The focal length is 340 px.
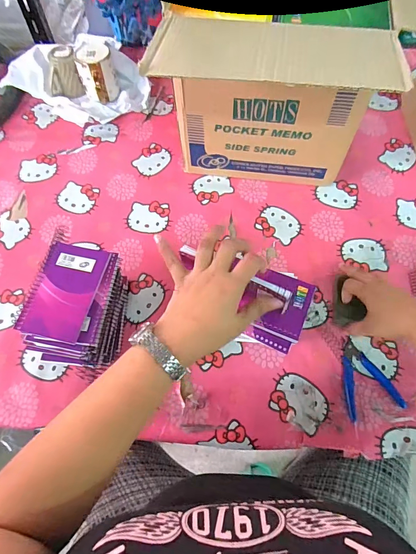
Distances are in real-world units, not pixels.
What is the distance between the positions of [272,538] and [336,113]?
551 millimetres

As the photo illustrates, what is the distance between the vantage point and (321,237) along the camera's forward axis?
635mm

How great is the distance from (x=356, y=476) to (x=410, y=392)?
0.495ft

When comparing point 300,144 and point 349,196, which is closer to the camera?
point 300,144

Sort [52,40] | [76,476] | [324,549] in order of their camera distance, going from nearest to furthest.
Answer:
[324,549], [76,476], [52,40]

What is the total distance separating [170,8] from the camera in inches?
17.84

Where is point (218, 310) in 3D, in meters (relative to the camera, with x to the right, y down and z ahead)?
(0.011, 0.034, 0.344)

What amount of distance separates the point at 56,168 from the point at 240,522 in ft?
2.35

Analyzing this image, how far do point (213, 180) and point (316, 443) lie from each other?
0.50 meters

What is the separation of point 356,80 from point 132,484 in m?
0.60

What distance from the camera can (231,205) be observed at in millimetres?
671

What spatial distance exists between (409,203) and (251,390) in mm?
467

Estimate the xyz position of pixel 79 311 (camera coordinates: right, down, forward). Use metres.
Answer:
(-0.165, 0.044, 0.441)

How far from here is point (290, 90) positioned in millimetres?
521

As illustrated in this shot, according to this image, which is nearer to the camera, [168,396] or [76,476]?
[76,476]

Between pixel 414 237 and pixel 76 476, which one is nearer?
pixel 76 476

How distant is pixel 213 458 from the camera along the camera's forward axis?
3.660ft

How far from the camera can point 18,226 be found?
2.170 feet

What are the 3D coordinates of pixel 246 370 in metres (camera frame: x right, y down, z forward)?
(0.060, 0.146, 0.537)

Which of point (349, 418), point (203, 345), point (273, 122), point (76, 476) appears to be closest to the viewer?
point (76, 476)

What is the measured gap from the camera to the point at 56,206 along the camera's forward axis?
679 millimetres

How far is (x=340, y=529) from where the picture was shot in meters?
0.25

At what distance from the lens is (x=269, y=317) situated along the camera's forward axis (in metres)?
0.43
